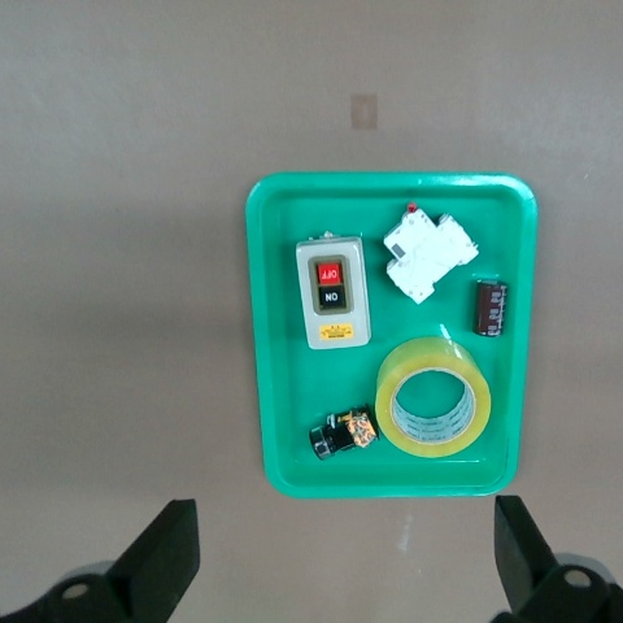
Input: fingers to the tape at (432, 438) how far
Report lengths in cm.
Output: 34.5
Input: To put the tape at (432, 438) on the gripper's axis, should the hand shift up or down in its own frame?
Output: down
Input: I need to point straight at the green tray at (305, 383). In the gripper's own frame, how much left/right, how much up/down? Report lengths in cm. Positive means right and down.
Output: (-6.8, 3.8)
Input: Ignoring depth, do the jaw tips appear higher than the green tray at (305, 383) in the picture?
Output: no
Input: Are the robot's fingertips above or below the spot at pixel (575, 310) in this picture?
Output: below
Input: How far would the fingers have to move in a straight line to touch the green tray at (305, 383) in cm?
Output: 36.4
